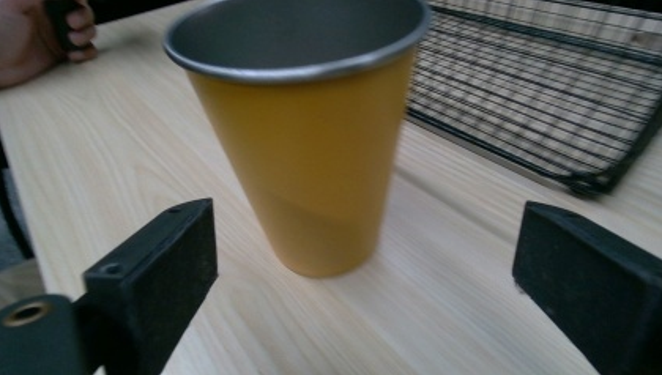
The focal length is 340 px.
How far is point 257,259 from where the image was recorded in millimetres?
178

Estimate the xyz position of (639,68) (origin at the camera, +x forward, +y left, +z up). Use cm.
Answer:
(28.6, -25.8, 10.0)

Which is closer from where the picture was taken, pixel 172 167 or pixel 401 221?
pixel 401 221

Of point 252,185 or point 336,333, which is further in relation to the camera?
point 336,333

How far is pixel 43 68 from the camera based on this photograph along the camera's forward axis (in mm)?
362

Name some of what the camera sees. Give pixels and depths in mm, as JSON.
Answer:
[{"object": "cup", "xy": [301, 129], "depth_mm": 97}]

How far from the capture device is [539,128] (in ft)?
0.780

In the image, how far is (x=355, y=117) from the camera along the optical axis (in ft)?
0.319

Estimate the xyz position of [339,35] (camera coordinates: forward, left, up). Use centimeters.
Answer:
(14.8, -0.4, 6.6)

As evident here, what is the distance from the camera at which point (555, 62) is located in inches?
11.84

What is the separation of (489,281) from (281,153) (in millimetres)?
120

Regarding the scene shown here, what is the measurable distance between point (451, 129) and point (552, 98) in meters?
0.096

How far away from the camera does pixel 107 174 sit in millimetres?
236

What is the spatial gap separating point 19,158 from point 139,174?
0.349 ft

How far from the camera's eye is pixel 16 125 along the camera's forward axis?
292mm

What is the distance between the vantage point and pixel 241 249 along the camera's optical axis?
18.3cm

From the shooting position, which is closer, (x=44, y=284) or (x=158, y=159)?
(x=44, y=284)

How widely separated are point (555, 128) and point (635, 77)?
109 millimetres
